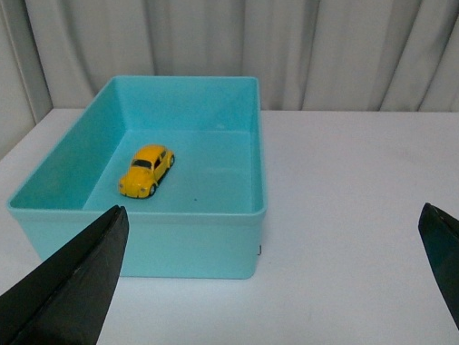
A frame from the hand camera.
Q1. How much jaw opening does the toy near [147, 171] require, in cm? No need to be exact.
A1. 4

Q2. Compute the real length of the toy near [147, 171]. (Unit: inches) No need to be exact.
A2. 3

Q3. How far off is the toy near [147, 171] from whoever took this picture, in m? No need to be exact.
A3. 0.47

